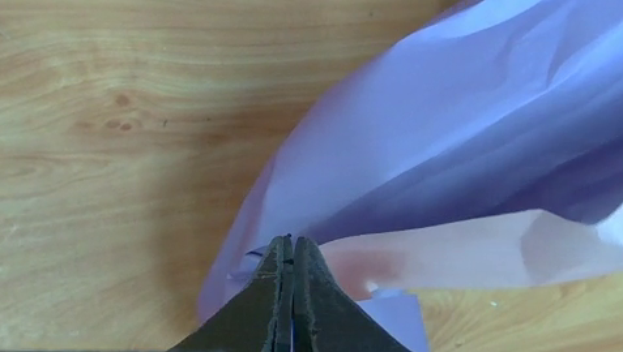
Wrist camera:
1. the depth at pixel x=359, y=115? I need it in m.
0.182 m
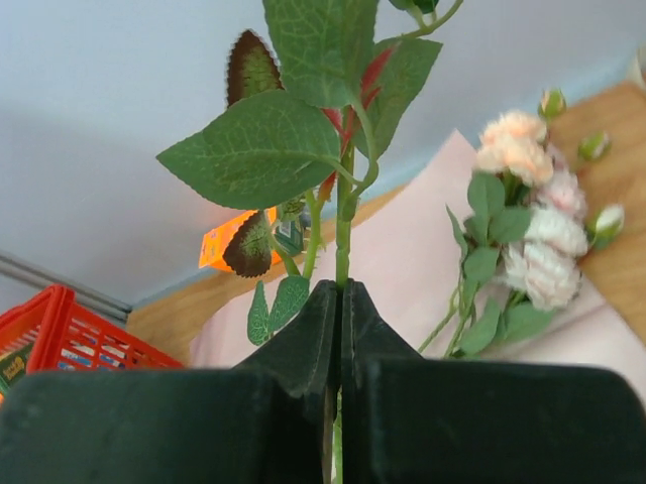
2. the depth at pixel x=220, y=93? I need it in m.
0.538 m
